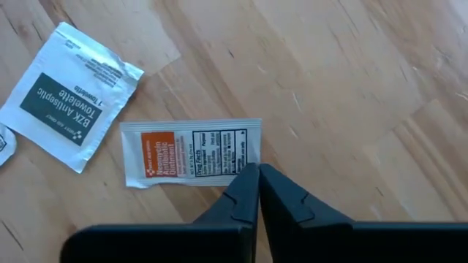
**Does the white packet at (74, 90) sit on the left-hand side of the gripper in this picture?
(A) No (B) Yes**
B

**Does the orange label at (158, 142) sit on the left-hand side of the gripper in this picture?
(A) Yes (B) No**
A

